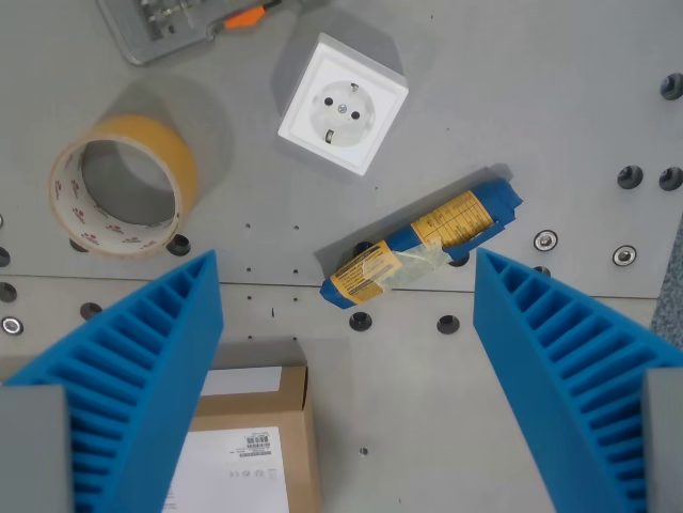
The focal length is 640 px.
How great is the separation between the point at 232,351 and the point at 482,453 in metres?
0.239

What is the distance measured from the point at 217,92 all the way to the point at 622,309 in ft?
1.149

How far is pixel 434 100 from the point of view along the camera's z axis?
1.438ft

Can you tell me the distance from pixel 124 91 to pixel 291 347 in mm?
230

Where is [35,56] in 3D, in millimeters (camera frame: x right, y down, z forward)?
(-201, -135, 423)

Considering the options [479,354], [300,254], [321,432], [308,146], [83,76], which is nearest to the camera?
[308,146]

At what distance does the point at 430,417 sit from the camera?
1.825ft

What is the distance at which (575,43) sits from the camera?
423 millimetres

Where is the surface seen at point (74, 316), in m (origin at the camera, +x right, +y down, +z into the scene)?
(-0.212, 0.042, 0.508)

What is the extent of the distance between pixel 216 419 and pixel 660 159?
36.9 cm

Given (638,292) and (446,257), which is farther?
(638,292)

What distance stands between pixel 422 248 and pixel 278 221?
108 mm

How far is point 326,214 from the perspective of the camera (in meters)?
0.474

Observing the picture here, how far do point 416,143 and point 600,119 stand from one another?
0.412ft

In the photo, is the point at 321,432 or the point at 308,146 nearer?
the point at 308,146

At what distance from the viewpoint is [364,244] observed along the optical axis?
48.5cm

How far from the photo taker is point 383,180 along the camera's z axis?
0.463 m

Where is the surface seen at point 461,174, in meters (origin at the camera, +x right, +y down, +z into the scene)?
(0.083, -0.063, 0.462)

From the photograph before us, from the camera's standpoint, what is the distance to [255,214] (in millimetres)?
474

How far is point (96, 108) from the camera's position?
439mm

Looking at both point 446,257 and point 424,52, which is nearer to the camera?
point 424,52

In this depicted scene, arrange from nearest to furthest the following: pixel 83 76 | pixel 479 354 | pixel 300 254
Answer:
pixel 83 76 → pixel 300 254 → pixel 479 354

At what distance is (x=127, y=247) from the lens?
1.446 ft
